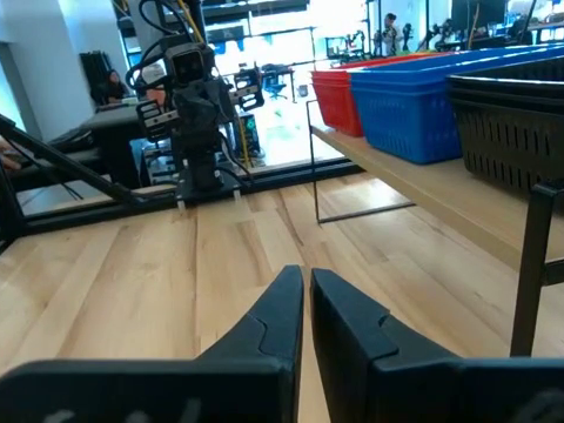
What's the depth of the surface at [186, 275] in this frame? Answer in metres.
I'd say 0.488 meters.
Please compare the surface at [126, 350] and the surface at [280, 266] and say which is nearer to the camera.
The surface at [126, 350], it seems.
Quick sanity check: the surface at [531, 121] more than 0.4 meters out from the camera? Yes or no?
No.
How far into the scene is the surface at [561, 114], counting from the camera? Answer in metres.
Somewhere near 0.163 meters.
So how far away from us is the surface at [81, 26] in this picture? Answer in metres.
The surface at [81, 26] sits about 4.100 meters away.
